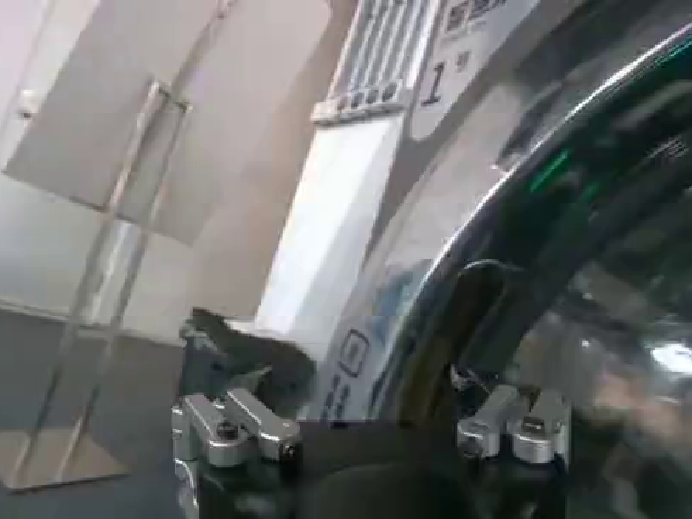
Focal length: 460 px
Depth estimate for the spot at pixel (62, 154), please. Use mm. 1126mm
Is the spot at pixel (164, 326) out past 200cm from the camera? yep
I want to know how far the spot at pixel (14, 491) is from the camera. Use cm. 98.1cm
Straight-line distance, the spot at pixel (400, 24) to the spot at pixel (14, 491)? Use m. 1.856m
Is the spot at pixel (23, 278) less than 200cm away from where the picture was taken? nope
